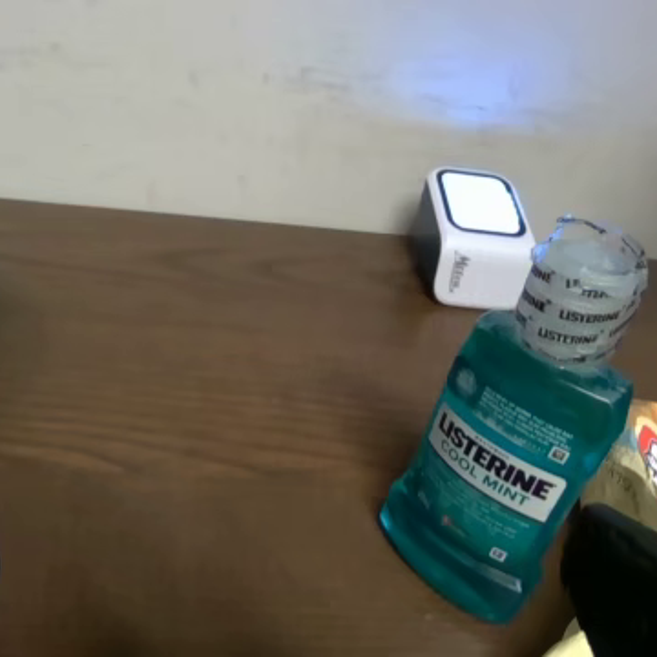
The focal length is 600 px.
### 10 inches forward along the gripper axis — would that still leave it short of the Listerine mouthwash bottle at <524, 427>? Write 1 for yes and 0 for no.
0

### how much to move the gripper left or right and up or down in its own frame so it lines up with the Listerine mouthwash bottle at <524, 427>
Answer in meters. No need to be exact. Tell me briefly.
It's 0.09 meters right and 0.06 meters down.

